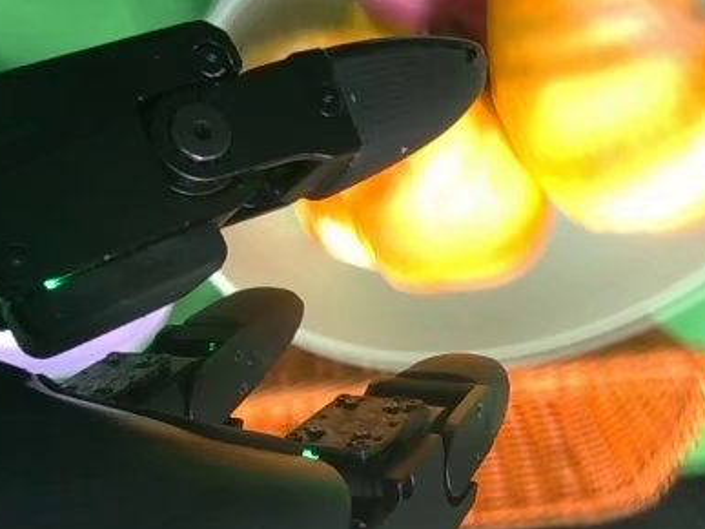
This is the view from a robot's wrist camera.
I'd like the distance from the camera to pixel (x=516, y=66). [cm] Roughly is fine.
19
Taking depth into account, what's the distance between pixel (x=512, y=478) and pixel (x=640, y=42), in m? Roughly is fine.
0.35
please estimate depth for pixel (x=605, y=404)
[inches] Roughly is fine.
18
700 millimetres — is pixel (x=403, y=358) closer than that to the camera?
yes
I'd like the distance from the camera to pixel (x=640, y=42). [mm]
176
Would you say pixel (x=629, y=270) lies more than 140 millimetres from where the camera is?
yes
